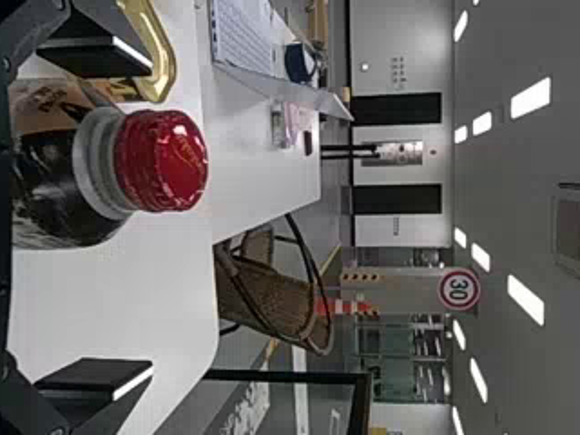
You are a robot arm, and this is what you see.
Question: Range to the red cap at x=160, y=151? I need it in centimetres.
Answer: Approximately 13.4 cm

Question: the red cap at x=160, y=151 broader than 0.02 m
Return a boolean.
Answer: True

